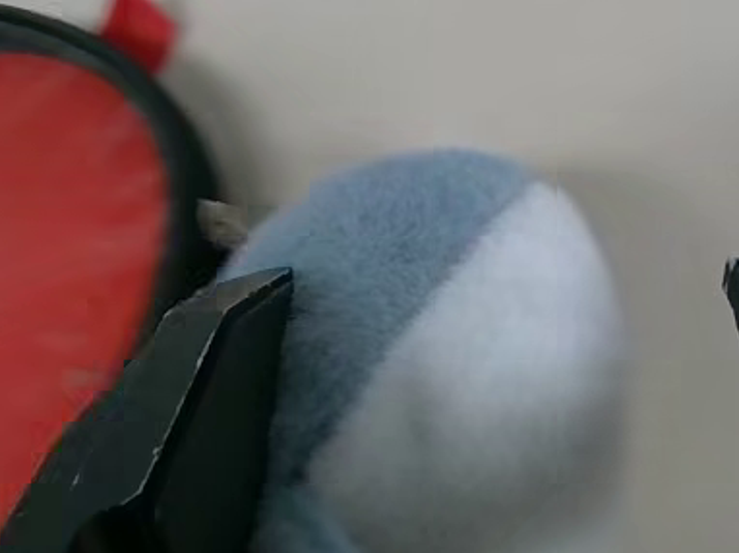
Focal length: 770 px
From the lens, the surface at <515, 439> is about 9.3 centimeters away.
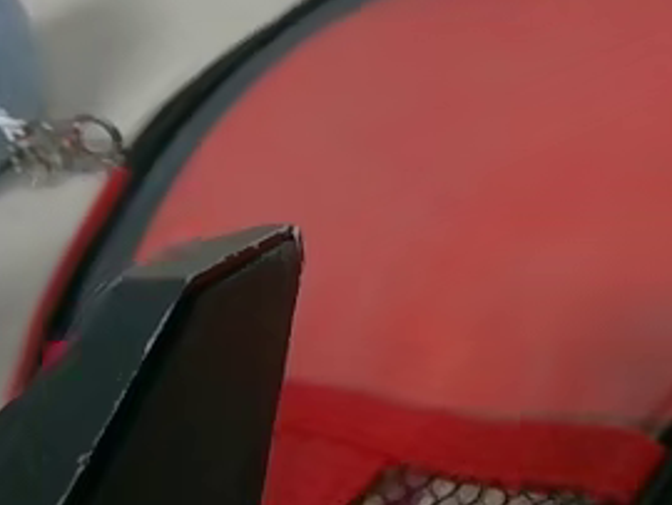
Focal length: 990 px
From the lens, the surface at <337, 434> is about 16.4 centimeters away.
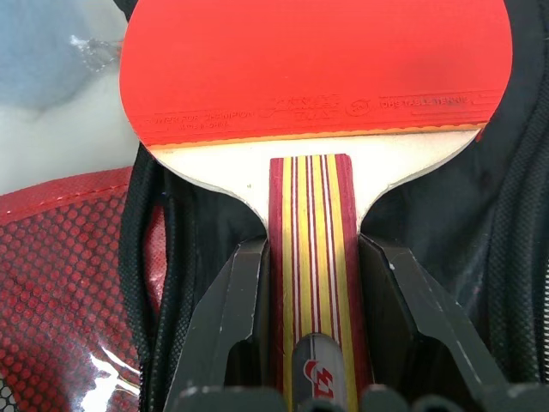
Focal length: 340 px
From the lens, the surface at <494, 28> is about 10.7 centimeters away.
